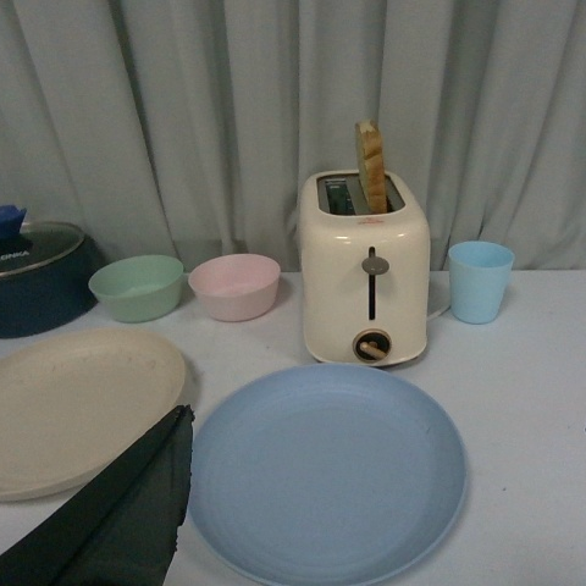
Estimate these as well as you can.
[INFO] forward gap from the gripper tips along the gripper's pointing direction to the toaster at column 363, row 294: 33.5 cm
